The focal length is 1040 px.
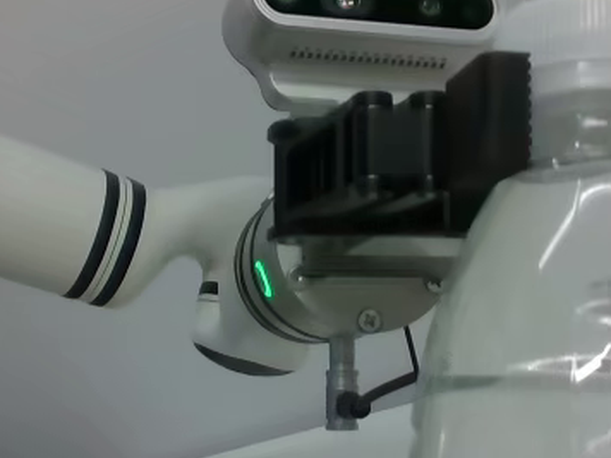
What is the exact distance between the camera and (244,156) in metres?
0.75

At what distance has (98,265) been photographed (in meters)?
0.42

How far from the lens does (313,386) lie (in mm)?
793

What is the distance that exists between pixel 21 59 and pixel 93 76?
48 millimetres

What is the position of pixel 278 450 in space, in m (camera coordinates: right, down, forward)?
(-0.020, 0.163, 0.760)

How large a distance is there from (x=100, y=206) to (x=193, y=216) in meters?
0.04

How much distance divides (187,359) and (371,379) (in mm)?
145

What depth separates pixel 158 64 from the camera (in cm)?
72.8

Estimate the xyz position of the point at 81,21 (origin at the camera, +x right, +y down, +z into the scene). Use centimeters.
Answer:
(-15.2, -14.1, 71.6)

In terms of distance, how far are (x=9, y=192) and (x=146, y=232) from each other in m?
0.06

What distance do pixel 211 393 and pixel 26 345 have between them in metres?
0.14

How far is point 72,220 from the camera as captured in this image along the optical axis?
41.7cm

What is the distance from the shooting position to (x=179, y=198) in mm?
441

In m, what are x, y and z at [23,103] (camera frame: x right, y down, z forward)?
(-0.193, -0.086, 0.723)

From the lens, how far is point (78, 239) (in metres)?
0.42

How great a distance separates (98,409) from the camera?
77.1cm

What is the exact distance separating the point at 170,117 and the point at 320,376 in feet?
0.74

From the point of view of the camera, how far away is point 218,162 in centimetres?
74.7
